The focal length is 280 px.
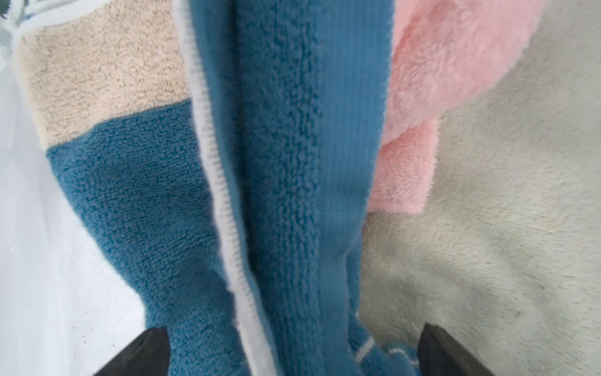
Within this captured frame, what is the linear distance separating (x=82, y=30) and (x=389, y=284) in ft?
0.613

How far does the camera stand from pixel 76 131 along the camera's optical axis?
0.382 ft

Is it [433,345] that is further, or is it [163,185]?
[163,185]

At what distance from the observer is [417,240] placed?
144mm

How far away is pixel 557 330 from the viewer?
5.18 inches

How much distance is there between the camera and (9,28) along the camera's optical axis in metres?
0.193

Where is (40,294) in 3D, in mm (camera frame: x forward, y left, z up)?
(236, 225, -86)

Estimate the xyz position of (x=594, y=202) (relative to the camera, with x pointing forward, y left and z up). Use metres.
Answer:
(0.119, -0.124, -0.006)

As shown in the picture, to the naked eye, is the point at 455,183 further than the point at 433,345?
Yes

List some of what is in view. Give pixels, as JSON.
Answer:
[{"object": "folded towel", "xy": [284, 153]}]

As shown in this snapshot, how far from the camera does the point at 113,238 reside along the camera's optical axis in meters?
0.106

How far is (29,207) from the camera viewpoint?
0.221 m

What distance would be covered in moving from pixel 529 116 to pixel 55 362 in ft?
1.273

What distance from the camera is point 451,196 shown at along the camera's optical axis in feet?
0.441

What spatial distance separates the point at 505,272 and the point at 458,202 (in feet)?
0.129

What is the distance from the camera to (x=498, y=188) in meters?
0.129

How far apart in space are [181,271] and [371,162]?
0.084 metres

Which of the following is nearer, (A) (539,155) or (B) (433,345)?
(B) (433,345)
